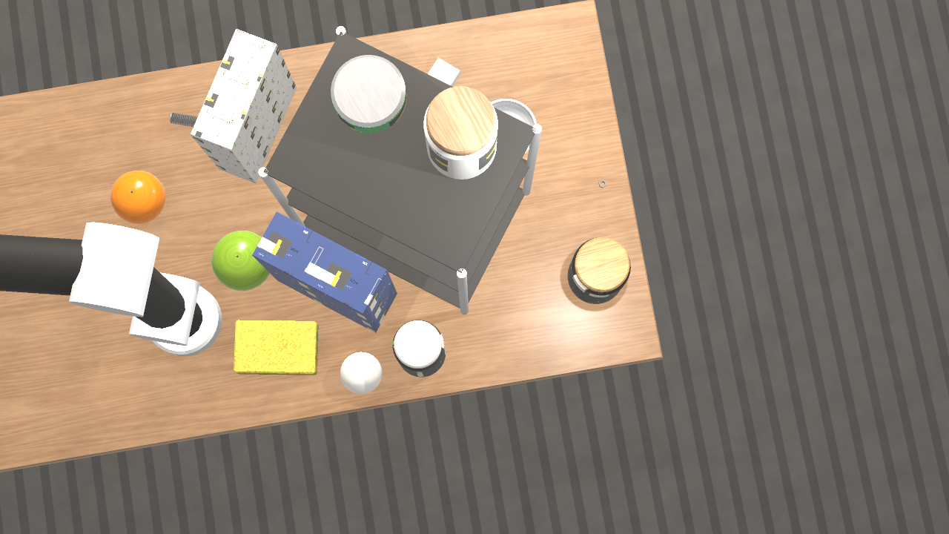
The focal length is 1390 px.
the jar @ (598, 270) distance to camera = 1.82 meters
point (384, 118) or point (180, 351) in front = Point (384, 118)
range to the box @ (326, 271) = 1.72 meters
